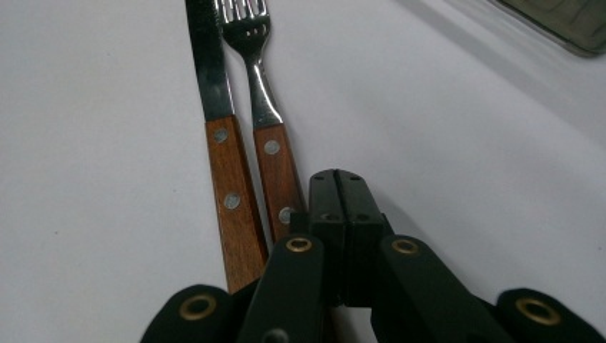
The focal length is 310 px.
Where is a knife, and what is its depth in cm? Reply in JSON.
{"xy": [240, 227], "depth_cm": 10.7}
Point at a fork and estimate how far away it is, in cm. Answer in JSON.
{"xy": [245, 20], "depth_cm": 14.7}
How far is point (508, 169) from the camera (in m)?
0.115
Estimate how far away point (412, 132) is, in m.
0.123
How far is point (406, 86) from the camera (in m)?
0.130
